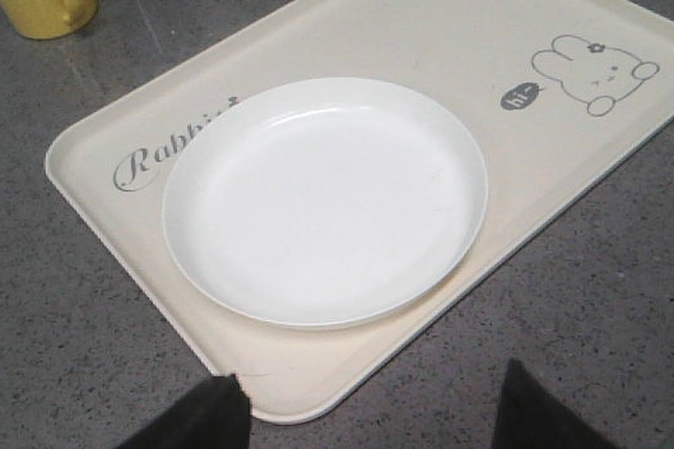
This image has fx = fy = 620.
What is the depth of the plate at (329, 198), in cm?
34.9
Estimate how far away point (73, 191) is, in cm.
38.8
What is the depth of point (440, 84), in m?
0.425
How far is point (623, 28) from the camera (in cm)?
44.1
